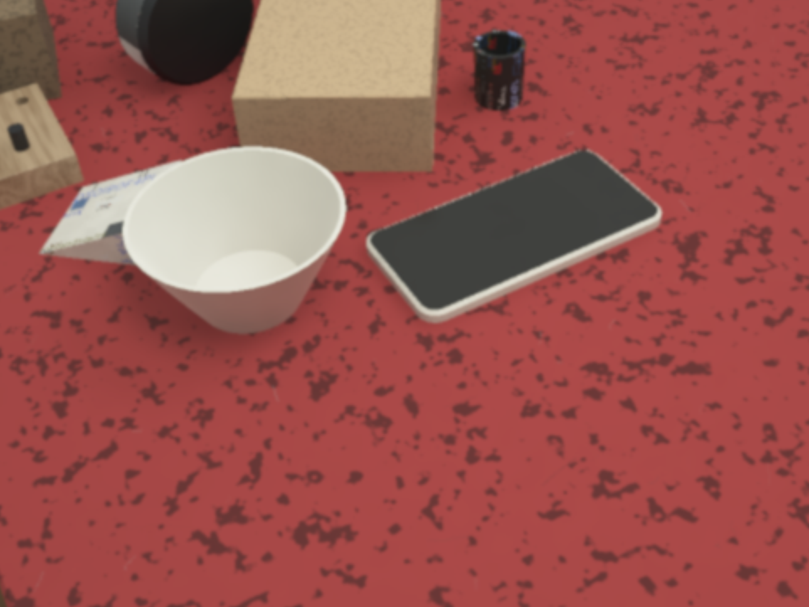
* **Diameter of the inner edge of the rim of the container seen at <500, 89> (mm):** 26
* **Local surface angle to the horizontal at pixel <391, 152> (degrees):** 90
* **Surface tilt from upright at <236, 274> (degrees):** 90
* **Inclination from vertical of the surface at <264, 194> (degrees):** 26
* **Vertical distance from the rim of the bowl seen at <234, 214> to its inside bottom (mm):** 49
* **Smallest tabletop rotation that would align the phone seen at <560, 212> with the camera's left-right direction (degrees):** 29
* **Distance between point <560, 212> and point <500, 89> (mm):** 110
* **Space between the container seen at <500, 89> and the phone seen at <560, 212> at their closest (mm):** 63
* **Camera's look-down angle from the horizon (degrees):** 45
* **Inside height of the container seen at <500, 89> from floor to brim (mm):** 30
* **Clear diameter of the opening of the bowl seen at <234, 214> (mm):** 101
